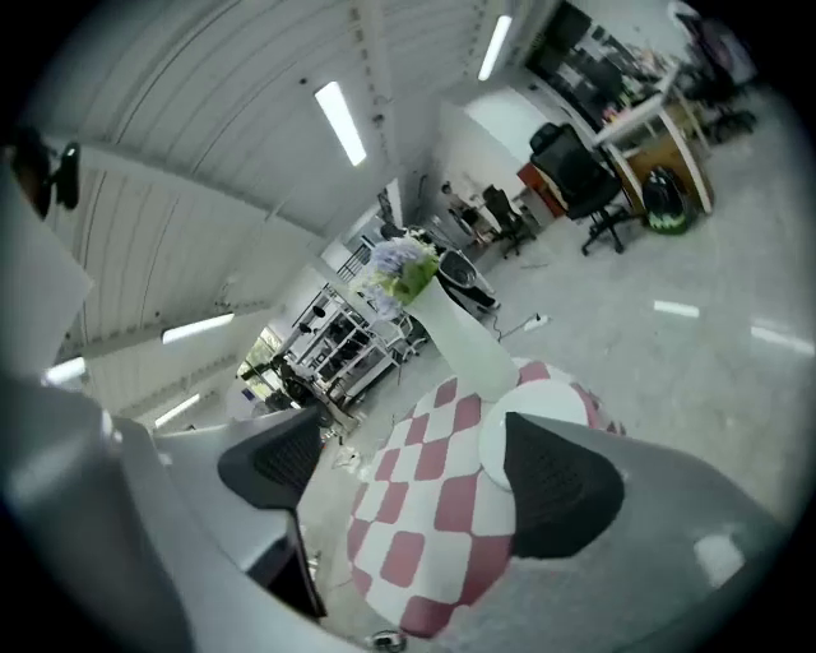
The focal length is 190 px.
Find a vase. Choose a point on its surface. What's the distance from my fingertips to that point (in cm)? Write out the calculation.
Where the fingertips would meet: at (397, 411), depth ≈ 10.7 cm
Vase: at (480, 361), depth ≈ 29.9 cm
Ahead = object depth − fingertip depth = 29.9 − 10.7 = 19.2 cm
Right of the fingertips ≈ 12.2 cm
Down from the fingertips ≈ 1.3 cm
Distance = √(ahead² + right² + down²) = √(19.2² + 12.2² + 1.3²) = 22.8 cm
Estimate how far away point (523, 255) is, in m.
2.630
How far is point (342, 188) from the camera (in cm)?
282.8
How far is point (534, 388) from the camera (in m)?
0.254
